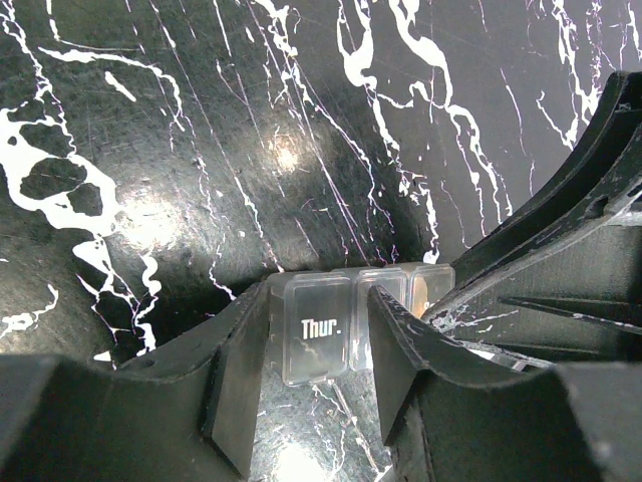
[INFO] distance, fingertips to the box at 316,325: 1.4 centimetres.
